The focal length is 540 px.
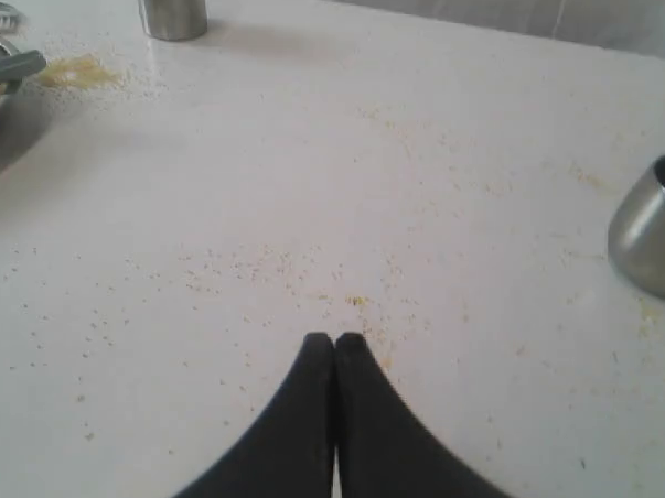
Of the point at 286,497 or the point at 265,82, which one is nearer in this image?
the point at 286,497

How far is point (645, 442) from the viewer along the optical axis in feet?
0.92

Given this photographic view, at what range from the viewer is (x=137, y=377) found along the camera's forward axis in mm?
281

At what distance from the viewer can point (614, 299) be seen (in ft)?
1.15

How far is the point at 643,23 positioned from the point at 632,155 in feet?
0.99

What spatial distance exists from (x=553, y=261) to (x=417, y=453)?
0.33 meters

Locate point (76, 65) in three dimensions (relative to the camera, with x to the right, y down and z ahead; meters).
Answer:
(-0.241, -0.173, 0.508)

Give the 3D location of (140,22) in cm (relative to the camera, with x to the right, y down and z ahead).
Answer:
(-21.1, -25.0, 59.1)

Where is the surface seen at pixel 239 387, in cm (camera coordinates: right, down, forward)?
(-4.8, 7.1, 28.3)

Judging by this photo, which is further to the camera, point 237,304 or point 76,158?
point 76,158

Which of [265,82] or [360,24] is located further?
[360,24]

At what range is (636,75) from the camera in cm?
58.0

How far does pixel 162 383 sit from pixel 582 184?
0.34 metres

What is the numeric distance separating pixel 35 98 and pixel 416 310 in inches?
14.56

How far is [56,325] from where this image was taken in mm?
298

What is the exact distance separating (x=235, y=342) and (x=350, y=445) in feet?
0.76

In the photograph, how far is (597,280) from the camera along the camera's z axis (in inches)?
14.17

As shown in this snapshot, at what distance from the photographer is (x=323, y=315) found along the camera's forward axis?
0.32m

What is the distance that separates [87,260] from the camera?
0.34 metres

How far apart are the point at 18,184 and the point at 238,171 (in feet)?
0.50

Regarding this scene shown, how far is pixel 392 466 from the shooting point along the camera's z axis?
70 millimetres

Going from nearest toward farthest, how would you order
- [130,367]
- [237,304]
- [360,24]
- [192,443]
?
1. [192,443]
2. [130,367]
3. [237,304]
4. [360,24]

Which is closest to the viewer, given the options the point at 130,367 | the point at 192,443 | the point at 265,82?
the point at 192,443
